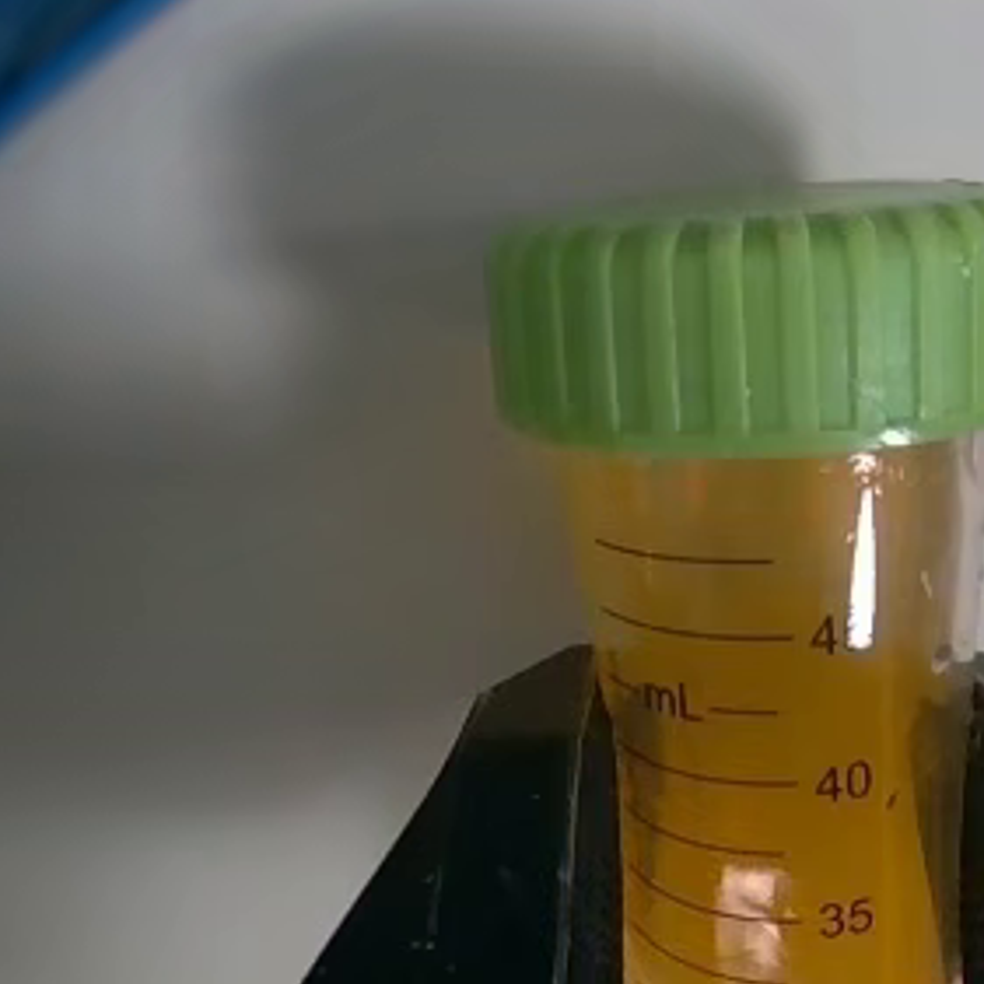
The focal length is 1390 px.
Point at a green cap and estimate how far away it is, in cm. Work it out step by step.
Position in the image: (828, 316)
Edges: (769, 199), (776, 454)
Size in the image = sqrt((776 - 769)^2 + (454 - 199)^2) = 255 px
Actual size ≈ 1.4 cm
Depth = focal length * actual size / size in the image = 1390 * 1.4 / 255 = 7.6 cm
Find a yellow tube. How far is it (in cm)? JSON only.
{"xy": [779, 604], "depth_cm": 8.3}
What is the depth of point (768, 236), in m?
0.075
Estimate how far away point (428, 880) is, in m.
0.074
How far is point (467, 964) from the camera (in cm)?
6.8
